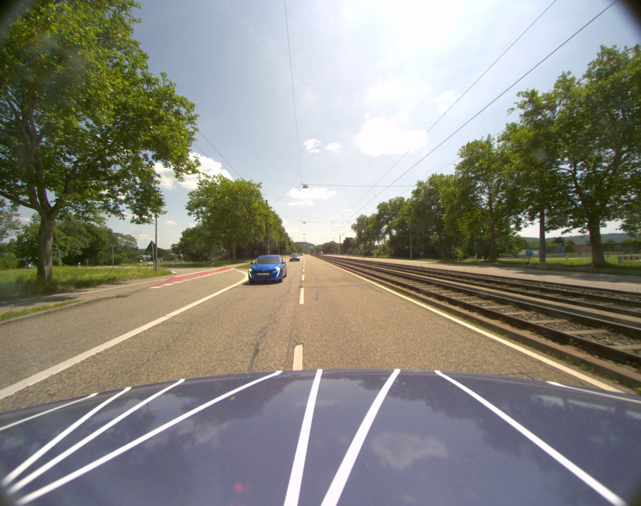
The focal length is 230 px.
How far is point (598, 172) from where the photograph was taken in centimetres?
1788

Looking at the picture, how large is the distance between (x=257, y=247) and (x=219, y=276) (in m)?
57.7

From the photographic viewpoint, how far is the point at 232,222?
34080mm

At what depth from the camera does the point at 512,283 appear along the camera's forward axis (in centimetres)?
1090

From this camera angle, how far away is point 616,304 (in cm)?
704

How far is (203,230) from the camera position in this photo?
3554 cm

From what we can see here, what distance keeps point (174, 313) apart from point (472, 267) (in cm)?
2758

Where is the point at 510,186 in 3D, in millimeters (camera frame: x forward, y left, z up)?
(23854, -19665, 6901)

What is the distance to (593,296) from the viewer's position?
7.82 meters

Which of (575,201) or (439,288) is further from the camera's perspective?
(575,201)

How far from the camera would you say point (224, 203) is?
108 feet

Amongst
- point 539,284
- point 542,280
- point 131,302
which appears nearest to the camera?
point 131,302

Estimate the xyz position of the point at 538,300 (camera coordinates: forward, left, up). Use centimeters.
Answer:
(831, -789, -174)

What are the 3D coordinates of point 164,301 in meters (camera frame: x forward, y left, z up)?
(8.66, 5.91, -1.84)

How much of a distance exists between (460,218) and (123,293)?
1451 inches

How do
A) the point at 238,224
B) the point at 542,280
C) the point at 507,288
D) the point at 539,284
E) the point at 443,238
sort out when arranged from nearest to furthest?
the point at 507,288 → the point at 539,284 → the point at 542,280 → the point at 238,224 → the point at 443,238

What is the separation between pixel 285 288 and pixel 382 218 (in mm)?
67562

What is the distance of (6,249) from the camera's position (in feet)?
138

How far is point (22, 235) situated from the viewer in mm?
45714

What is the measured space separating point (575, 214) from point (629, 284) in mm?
8540

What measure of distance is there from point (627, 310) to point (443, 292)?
470 centimetres

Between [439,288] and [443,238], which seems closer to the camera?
[439,288]

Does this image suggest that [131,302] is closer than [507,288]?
Yes
